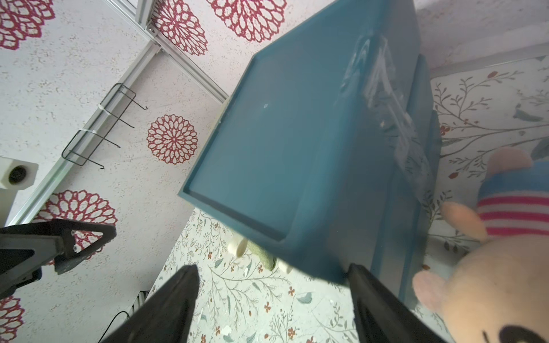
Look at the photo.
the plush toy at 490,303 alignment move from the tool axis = Right 14.5 centimeters, then down 4.4 centimeters.
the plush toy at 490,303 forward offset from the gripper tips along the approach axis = 1.5 centimeters.
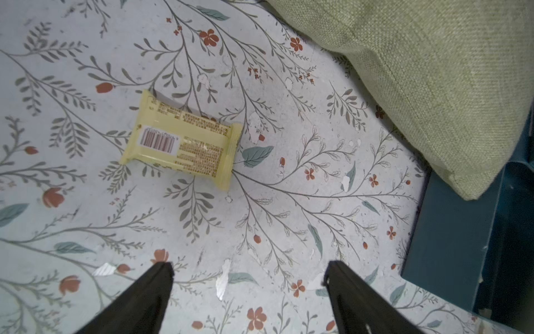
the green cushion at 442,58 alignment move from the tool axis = Right 12.0 centimeters, then up 9.1 centimeters.
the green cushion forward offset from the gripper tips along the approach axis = 7.2 centimeters.
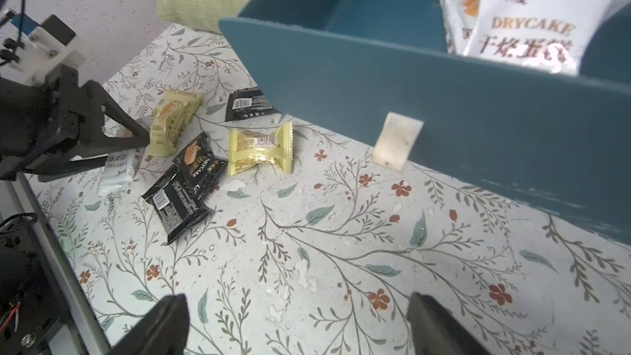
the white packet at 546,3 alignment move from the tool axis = Right 9.6 centimeters, then up 8.2 centimeters.
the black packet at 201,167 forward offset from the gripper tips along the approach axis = 24.3 centimeters.
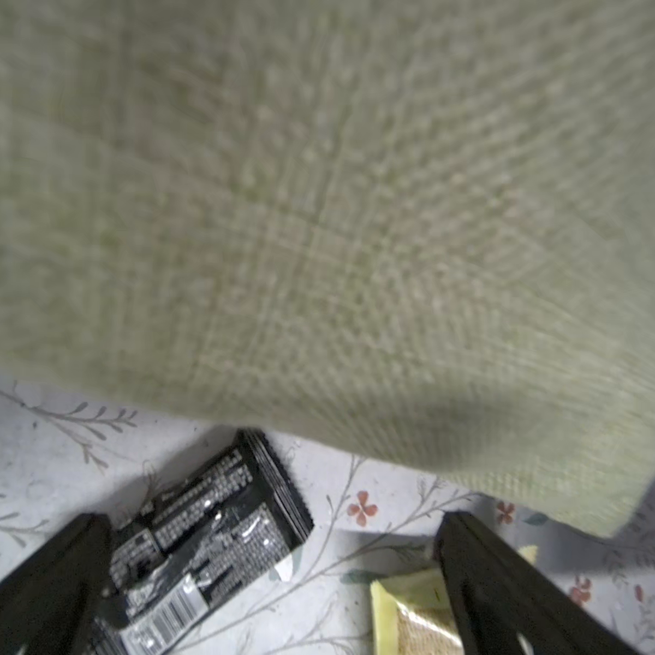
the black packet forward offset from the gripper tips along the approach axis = 2.3 centimeters.
